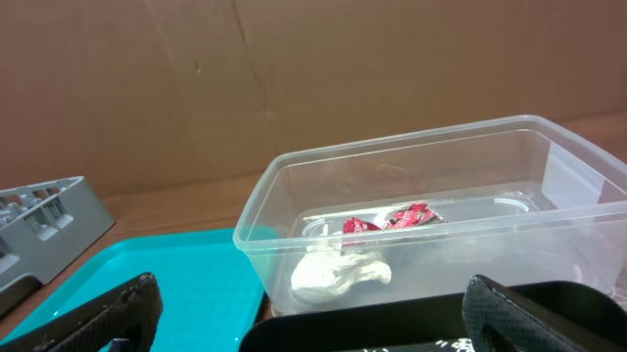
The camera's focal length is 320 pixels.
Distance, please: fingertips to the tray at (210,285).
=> It measures 32.9cm.
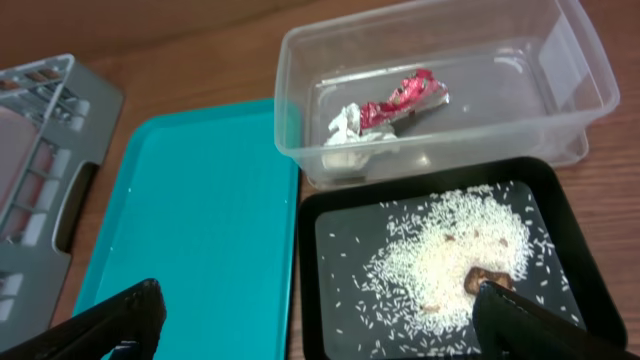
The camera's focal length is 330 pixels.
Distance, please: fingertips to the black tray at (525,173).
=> It measures 34.4cm.
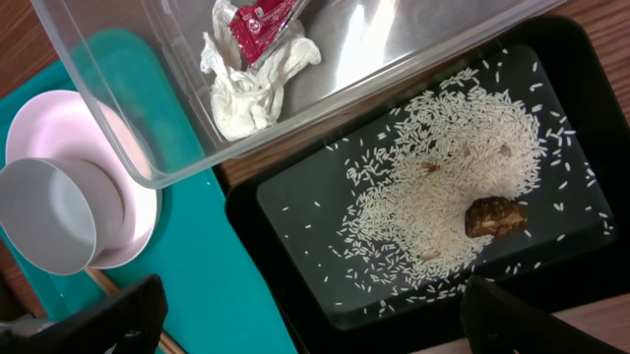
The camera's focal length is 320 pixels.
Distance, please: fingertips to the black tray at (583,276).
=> It measures 24.6cm.
